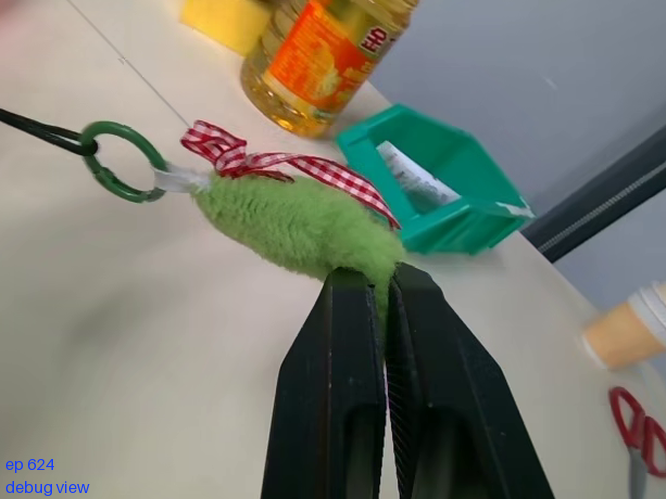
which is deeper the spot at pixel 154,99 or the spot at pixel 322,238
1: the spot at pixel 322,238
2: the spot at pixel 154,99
2
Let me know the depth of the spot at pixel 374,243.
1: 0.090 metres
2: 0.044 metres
1
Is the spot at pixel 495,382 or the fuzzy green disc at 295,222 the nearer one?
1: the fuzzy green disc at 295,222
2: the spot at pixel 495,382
2
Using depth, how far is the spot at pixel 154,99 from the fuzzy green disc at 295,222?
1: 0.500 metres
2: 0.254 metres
2
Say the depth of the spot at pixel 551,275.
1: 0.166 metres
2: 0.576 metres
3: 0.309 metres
2
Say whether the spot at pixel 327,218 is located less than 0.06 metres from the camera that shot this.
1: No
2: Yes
1
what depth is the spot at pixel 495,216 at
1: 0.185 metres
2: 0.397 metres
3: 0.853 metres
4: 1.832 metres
2
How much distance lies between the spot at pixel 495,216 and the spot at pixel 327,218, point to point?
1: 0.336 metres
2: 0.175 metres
1
